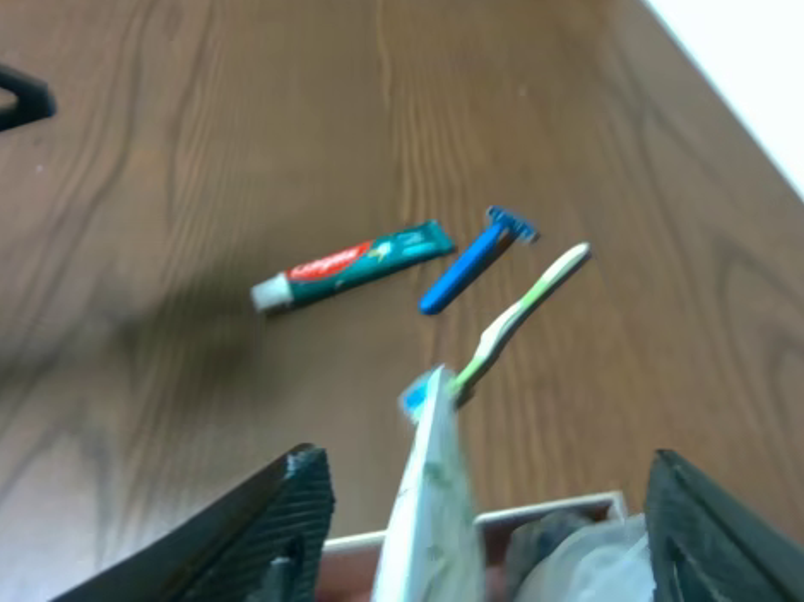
Prompt: how much distance between gripper fingers and the blue razor
[millimetres]
Response: 353 mm

